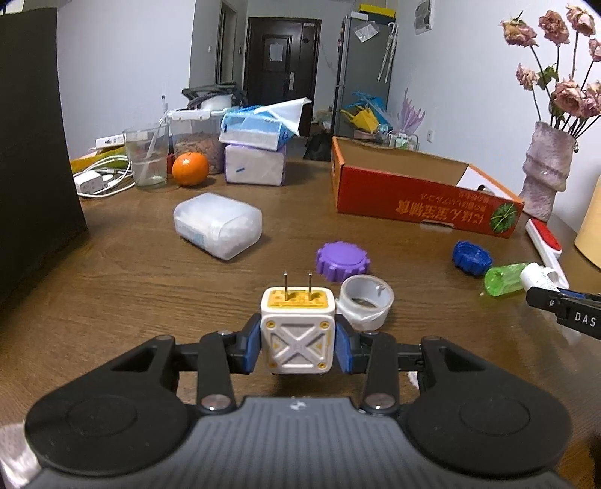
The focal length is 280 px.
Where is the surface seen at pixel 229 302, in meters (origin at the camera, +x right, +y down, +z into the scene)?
(-0.060, 0.045, 0.235)

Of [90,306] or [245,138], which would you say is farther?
[245,138]

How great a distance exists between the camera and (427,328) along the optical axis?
223 millimetres

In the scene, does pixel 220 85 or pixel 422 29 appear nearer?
pixel 220 85

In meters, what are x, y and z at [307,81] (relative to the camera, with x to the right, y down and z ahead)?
(0.128, -2.736, 3.967)

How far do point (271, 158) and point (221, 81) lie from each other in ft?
12.180

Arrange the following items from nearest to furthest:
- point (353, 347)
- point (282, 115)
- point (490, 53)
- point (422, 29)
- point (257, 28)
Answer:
point (353, 347), point (282, 115), point (490, 53), point (422, 29), point (257, 28)

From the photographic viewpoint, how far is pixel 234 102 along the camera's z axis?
1.600 feet

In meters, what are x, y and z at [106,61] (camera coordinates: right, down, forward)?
(-1.979, -1.947, 1.869)

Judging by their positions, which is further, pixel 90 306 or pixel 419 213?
pixel 419 213

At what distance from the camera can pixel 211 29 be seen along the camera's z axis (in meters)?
2.271

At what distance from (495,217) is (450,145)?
1338 mm

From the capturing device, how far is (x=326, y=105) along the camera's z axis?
4178 millimetres

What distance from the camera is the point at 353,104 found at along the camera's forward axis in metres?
2.462

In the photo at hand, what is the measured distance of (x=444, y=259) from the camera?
0.318 m

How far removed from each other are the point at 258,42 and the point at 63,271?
4756 millimetres

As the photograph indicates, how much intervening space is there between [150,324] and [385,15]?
3406mm

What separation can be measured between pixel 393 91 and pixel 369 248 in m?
2.827

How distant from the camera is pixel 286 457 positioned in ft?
0.139

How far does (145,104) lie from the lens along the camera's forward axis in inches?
86.63

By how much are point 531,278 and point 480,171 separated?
38.8cm

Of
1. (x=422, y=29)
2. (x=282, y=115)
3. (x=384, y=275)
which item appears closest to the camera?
(x=384, y=275)

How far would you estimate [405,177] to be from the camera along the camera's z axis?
356 millimetres
